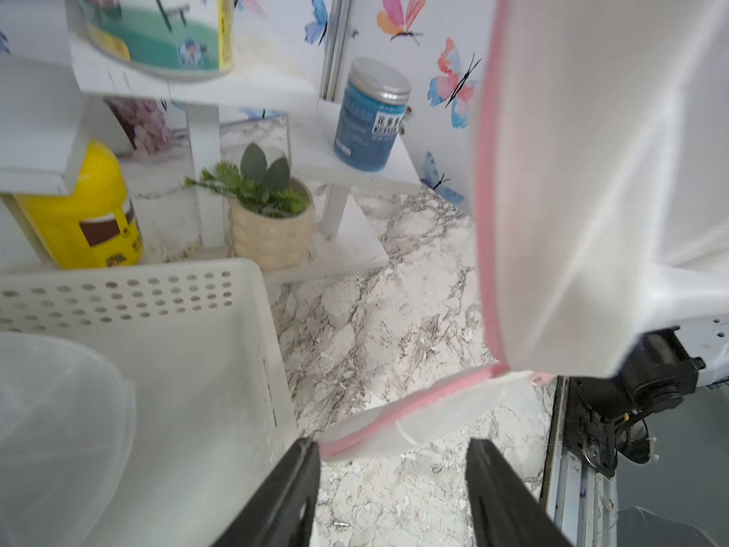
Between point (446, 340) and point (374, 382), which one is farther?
point (446, 340)

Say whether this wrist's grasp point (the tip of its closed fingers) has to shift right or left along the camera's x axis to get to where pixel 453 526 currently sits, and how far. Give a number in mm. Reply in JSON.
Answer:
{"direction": "right", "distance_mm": 81}

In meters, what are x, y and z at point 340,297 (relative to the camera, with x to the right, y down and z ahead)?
(-0.031, 0.032, 0.431)

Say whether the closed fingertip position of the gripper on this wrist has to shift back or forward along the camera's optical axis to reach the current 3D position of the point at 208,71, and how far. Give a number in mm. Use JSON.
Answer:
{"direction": "forward", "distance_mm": 123}

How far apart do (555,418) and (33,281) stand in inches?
22.28

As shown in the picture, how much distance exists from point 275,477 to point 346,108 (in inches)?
12.02

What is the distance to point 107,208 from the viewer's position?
0.290 metres

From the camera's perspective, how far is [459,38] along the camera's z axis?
1.862ft

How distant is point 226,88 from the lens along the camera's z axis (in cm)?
22.6

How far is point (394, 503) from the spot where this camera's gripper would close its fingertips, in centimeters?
25.9

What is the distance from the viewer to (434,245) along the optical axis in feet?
1.854

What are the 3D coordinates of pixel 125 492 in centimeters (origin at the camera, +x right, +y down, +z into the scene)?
(-18.4, 15.9, 25.3)

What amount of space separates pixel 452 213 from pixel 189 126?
1.630ft

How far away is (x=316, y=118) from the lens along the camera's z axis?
376mm

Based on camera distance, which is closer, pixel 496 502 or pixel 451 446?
pixel 496 502

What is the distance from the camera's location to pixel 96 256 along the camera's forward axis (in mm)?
310

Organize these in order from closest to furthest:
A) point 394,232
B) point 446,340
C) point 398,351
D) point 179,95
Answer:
point 179,95 → point 398,351 → point 446,340 → point 394,232

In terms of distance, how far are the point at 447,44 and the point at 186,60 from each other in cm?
54.9

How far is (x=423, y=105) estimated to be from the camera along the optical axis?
0.662 metres

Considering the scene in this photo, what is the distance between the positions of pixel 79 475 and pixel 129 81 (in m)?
0.254

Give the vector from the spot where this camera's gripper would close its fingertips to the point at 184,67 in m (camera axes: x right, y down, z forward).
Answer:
(-0.120, -0.172, 0.111)

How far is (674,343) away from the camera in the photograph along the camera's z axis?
0.325 meters

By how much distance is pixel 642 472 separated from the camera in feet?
1.261

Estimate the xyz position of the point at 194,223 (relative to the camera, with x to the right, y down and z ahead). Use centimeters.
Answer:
(-21.7, -6.0, 42.0)

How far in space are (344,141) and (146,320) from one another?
0.255m

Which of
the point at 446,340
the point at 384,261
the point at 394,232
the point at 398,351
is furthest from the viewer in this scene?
the point at 394,232

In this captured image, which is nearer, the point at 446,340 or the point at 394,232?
the point at 446,340
